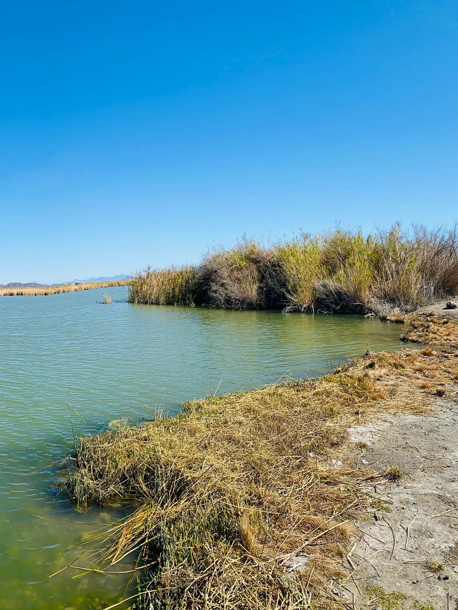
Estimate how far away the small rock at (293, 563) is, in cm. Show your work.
Endpoints: (281, 563), (308, 561)
Physical size: about 17.0 cm
Apparent size = sqrt((308 - 281)^2 + (563 - 561)^2) = 27 px
Focal length: about 420 px
Distance = focal length * physical size / apparent size = 420 * 17.0 / 27 = 264.4 cm
